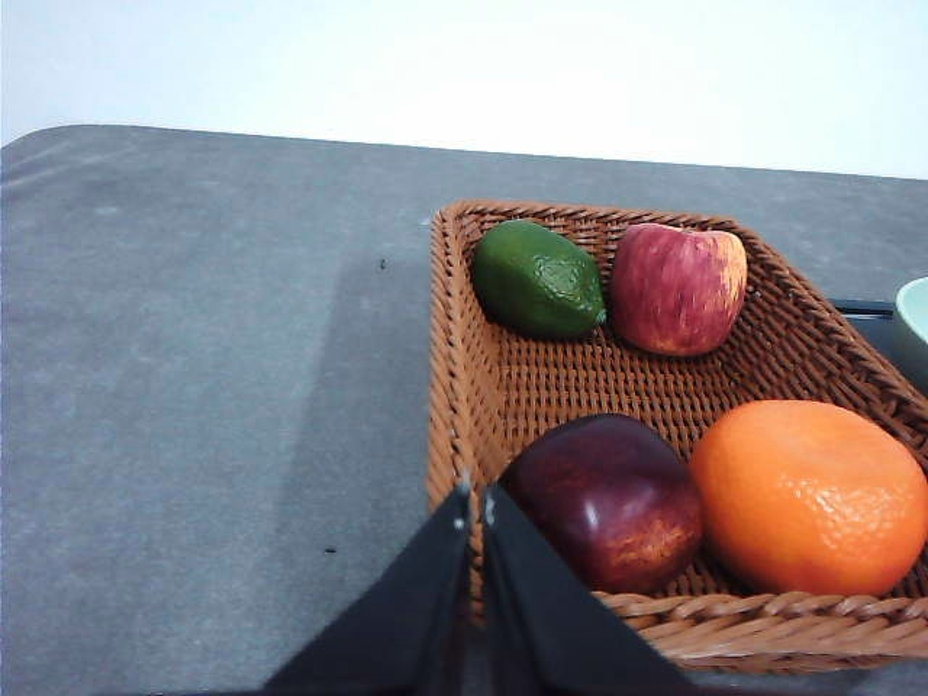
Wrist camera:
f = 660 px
Do you think the green fruit at <538, 279> or the orange fruit at <809, 498> is closer to the camera?
1. the orange fruit
2. the green fruit
Answer:
1.
Between the red-yellow apple at <679, 287> and the dark red fruit at <609, 500>, which is further from where the shot was taken?
1. the red-yellow apple
2. the dark red fruit
Answer:
1.
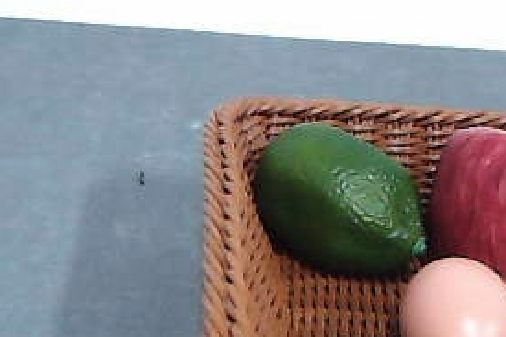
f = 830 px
Do you think the pinkish egg at <459, 317> or the green avocado-like fruit at <339, 197> is closer to the camera?
1. the pinkish egg
2. the green avocado-like fruit
Answer:
1.
